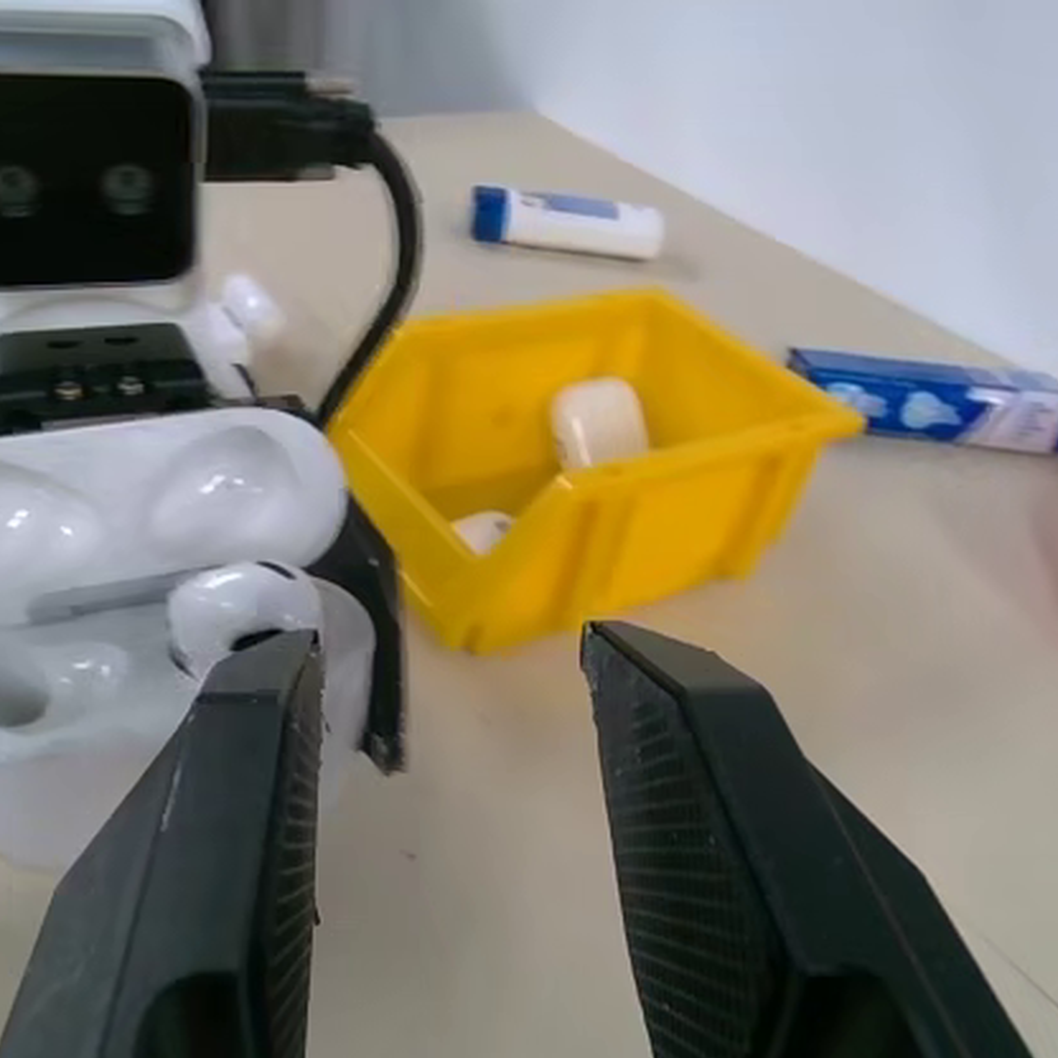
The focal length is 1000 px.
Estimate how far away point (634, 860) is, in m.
0.08
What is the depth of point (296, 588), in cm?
12.6
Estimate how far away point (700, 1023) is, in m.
0.07
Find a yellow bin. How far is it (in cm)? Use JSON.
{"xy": [446, 438], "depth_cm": 45.6}
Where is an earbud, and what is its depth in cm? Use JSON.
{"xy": [230, 609], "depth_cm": 12.2}
